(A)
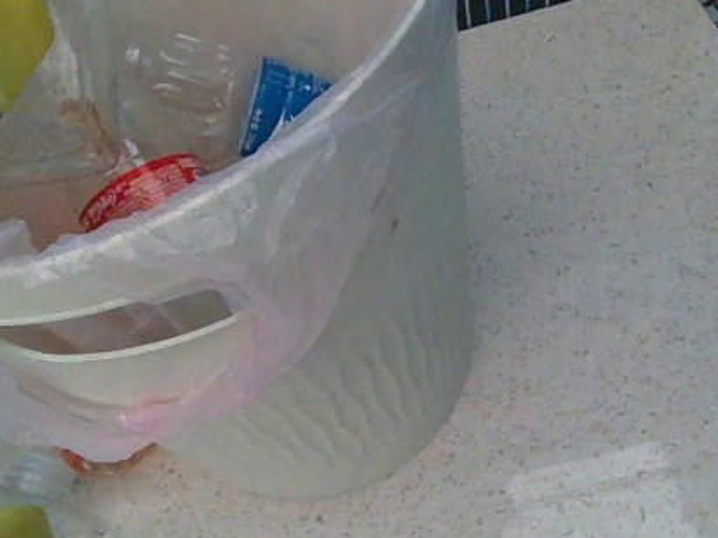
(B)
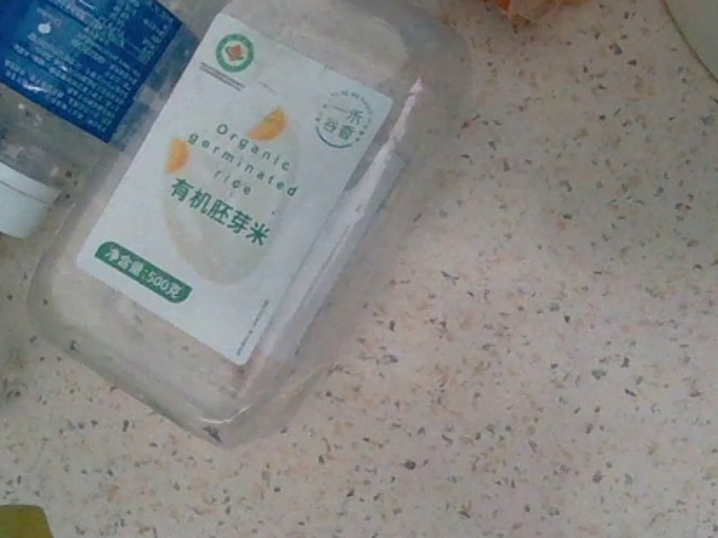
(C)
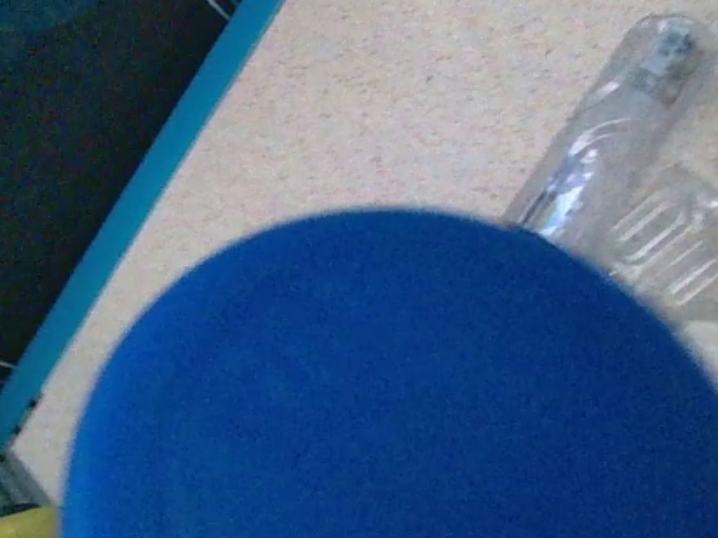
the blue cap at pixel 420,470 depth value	59 millimetres
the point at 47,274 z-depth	695 millimetres
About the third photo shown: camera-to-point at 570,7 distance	494 millimetres
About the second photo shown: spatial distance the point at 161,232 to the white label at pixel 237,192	25 millimetres
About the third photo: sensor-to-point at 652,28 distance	392 millimetres
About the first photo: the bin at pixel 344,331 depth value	253 millimetres
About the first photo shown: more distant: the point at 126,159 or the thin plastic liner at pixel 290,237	the point at 126,159
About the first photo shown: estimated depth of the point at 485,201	524 millimetres
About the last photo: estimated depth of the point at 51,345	701 millimetres
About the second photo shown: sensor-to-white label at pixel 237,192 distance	197 millimetres
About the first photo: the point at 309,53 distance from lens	400 millimetres
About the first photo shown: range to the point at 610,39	589 millimetres
